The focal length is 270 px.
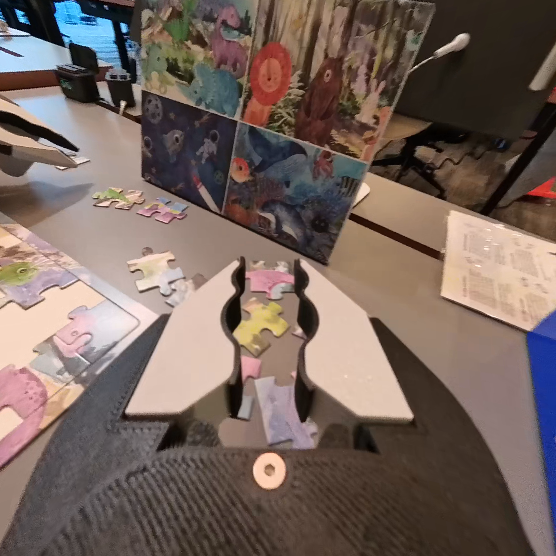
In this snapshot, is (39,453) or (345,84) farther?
(345,84)

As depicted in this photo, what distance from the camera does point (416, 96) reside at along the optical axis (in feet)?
0.822

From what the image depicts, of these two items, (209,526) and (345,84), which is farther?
(345,84)

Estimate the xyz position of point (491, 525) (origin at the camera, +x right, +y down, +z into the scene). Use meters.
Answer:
(0.037, 0.043, 0.046)

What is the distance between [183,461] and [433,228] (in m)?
0.438

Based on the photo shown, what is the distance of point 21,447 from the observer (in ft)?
0.515

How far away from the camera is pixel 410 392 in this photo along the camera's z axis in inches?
2.69

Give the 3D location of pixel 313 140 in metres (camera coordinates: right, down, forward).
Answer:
(0.035, -0.137, 0.273)

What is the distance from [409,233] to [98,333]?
1.261ft

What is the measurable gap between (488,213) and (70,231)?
6.685 ft

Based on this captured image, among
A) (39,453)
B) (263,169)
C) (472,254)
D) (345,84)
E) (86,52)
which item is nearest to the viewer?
(39,453)

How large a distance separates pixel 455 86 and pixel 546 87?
0.062 meters

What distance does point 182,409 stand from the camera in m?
0.063

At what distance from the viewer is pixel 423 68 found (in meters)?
0.243

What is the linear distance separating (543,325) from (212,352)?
0.317 m

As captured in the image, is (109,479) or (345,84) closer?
(109,479)

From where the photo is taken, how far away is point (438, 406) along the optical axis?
6.5 cm

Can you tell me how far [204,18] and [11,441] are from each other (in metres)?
0.395

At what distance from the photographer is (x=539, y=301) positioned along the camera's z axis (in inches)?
12.16

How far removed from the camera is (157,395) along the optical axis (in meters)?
0.065

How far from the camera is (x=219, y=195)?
344 mm

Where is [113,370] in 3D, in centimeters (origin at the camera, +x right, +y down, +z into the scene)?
(-4.5, 2.5, 7.1)

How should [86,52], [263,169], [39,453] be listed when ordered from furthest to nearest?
[86,52]
[263,169]
[39,453]
